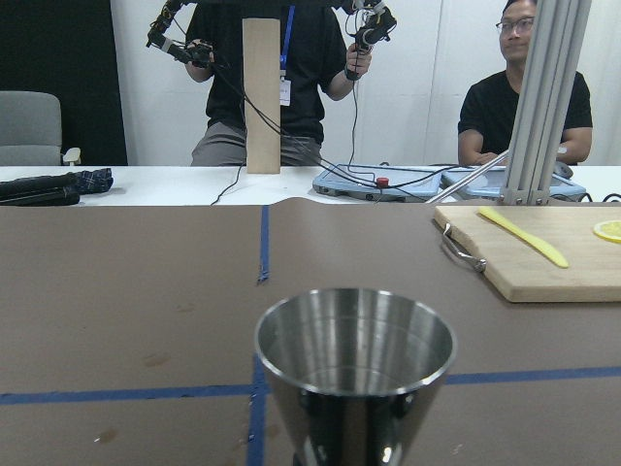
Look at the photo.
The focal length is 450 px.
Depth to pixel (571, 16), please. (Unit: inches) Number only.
22.8
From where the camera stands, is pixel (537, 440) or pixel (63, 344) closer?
pixel (537, 440)
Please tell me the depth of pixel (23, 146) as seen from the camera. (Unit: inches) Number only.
81.7
